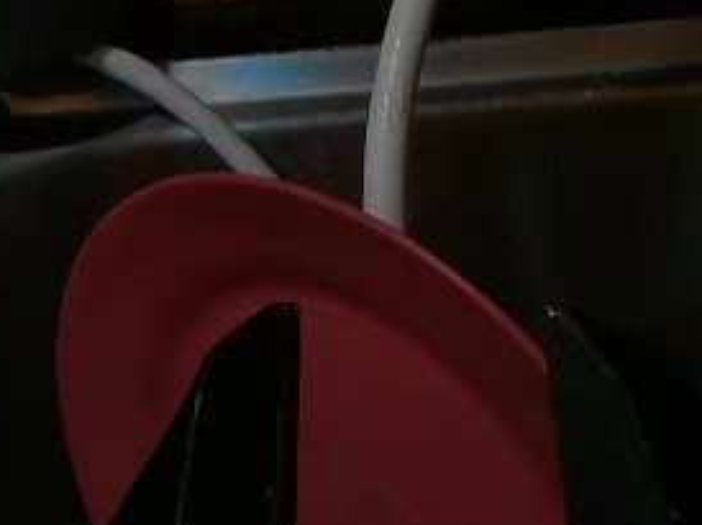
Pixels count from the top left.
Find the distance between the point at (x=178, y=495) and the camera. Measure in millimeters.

Approx. 80 mm

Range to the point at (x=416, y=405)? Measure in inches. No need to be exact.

Approx. 9 in

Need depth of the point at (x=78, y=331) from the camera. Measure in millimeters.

Approx. 298 mm

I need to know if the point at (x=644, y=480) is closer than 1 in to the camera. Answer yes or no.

No

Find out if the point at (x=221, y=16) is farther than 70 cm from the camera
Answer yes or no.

No

